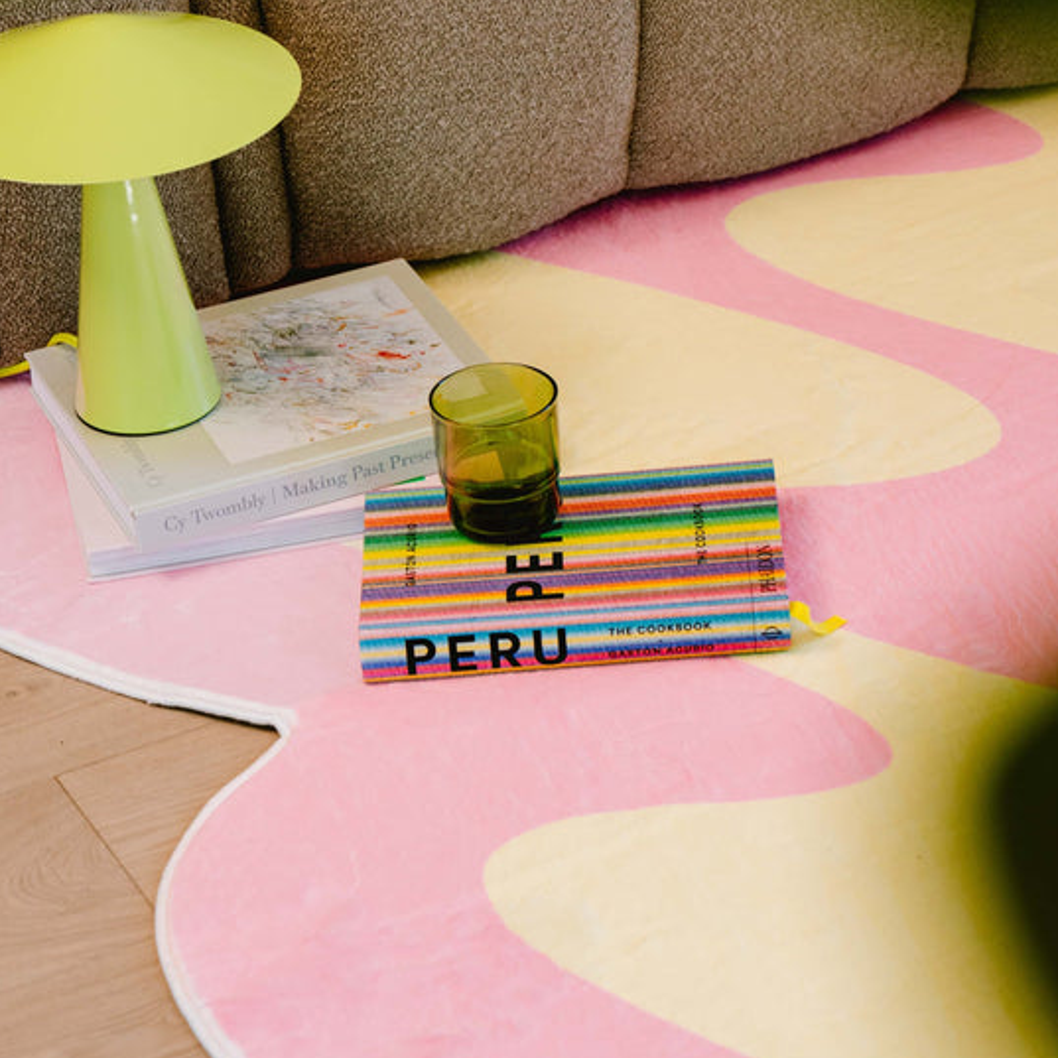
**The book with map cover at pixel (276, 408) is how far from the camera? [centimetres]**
Looks like 191.9 centimetres.

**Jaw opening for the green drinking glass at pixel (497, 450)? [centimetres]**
It's about 7.1 centimetres across.

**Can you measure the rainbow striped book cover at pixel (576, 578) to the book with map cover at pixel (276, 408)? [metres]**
Straight line: 0.249 metres.

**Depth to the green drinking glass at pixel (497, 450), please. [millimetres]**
The camera is 1786 millimetres from the green drinking glass at pixel (497, 450).

